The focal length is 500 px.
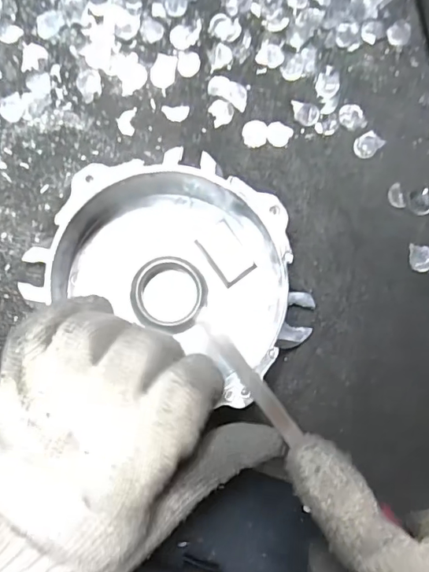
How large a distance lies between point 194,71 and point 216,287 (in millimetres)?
135

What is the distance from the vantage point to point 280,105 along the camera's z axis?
326 millimetres

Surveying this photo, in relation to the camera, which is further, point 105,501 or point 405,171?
point 405,171

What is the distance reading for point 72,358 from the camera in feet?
0.690

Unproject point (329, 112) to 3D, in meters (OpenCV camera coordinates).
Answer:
(0.070, -0.104, 0.328)

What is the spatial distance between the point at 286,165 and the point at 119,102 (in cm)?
10.9

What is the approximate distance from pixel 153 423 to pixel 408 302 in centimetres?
18.7

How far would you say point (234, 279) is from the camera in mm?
294

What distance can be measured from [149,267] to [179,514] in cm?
13.9

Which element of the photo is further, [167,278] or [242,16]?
[242,16]

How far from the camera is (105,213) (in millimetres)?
269

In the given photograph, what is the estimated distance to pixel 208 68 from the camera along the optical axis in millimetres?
328

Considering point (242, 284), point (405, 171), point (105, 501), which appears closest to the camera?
point (105, 501)

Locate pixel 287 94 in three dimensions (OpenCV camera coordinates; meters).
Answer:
(0.045, -0.115, 0.328)

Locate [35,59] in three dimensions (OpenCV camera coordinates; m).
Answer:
(-0.108, -0.134, 0.322)

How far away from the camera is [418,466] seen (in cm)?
29.1

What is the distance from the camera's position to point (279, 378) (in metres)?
0.298

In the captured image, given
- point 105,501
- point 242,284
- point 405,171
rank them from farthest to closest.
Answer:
point 405,171, point 242,284, point 105,501

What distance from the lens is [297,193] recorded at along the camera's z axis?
0.318 metres

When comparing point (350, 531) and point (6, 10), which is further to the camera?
point (6, 10)

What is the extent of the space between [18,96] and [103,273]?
0.404 ft

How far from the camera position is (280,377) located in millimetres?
298

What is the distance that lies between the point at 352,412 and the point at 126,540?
0.517 ft
